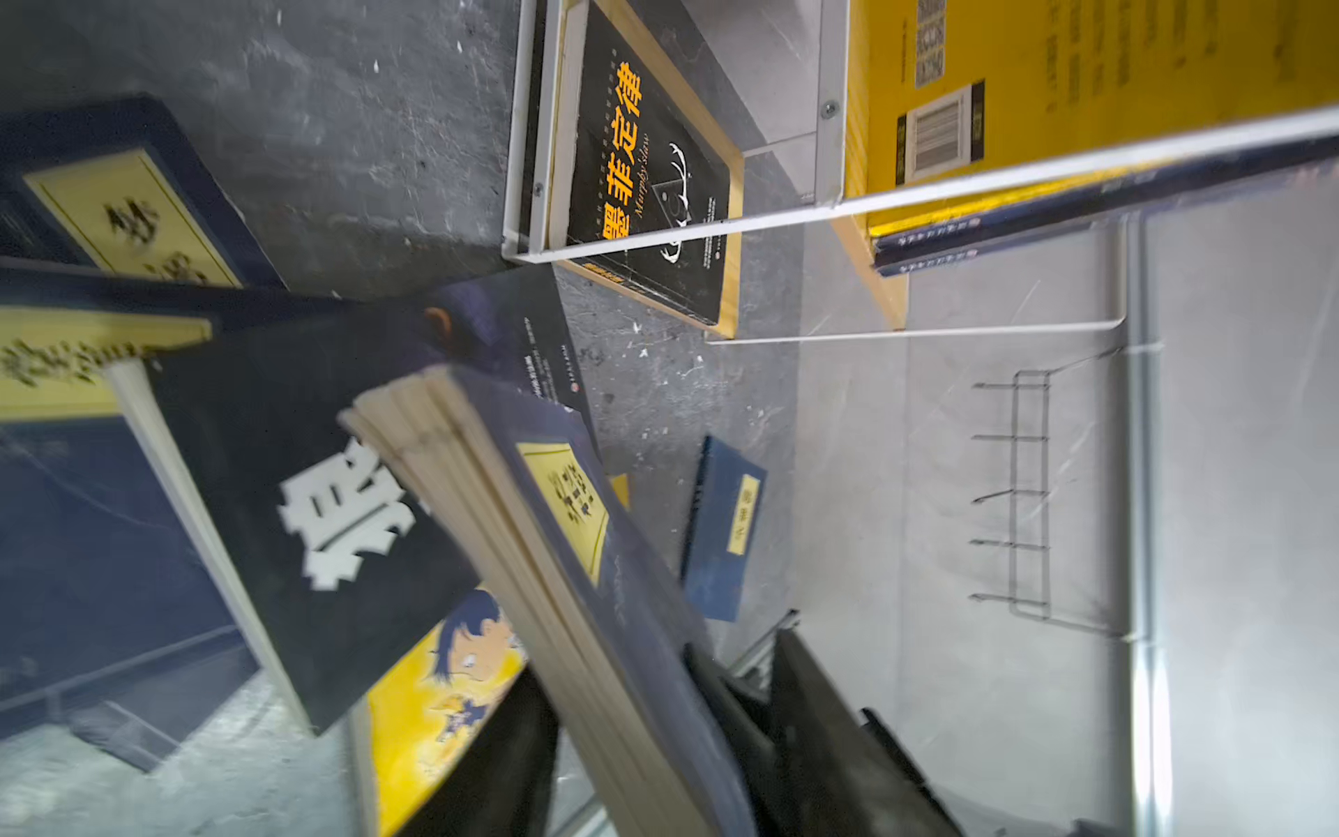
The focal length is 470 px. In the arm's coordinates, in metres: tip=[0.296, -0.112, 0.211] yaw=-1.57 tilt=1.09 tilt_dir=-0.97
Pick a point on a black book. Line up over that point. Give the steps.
Black book: pixel (337, 570)
Spot straight below the gripper: (312, 555)
Error right in the picture ≈ 0.010 m
Error up in the picture ≈ -0.008 m
Picture right, in the arm's axes = (cos(yaw), sin(yaw)) = (cos(-1.57), sin(-1.57)) = (0.001, -1.000)
Picture up, in the arm's axes = (-sin(yaw), cos(yaw)) = (1.000, 0.001)
Move = error right · picture right + error up · picture up = 0.010 · (0.001, -1.000) + (-0.008) · (1.000, 0.001) = (-0.008, -0.010) m
New position = tip + move = (0.296, -0.112) + (-0.008, -0.010) = (0.288, -0.122) m
Length of the move = √((-0.008)² + (-0.010)²) = 0.013 m
Already lined up (within 0.02 m)? 0.013 < 0.02, so yes
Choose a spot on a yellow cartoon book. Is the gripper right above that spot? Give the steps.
Yellow cartoon book: pixel (420, 716)
Spot straight below the gripper: (312, 555)
Error right in the picture ≈ 0.063 m
Error up in the picture ≈ -0.094 m
Picture right, in the arm's axes = (cos(yaw), sin(yaw)) = (cos(-1.57), sin(-1.57)) = (0.001, -1.000)
Picture up, in the arm's axes = (-sin(yaw), cos(yaw)) = (1.000, 0.001)
Move = error right · picture right + error up · picture up = 0.063 · (0.001, -1.000) + (-0.094) · (1.000, 0.001) = (-0.094, -0.063) m
New position = tip + move = (0.296, -0.112) + (-0.094, -0.063) = (0.202, -0.175) m
Length of the move = √((-0.094)² + (-0.063)²) = 0.113 m
Lined up (within 0.02 m)? 0.113 ≥ 0.02, so no
